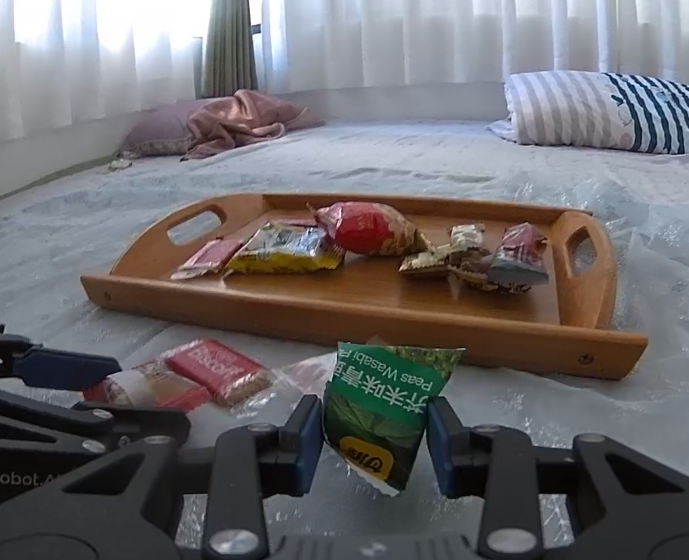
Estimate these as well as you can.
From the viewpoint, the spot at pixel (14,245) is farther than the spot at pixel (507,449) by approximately 44.0 cm.
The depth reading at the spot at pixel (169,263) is 37.7 cm.
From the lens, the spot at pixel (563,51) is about 137.0 cm away.
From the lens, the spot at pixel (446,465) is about 9.6 cm away.
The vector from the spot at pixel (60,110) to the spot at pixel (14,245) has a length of 77.8 cm.
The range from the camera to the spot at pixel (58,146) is 114.4 cm.
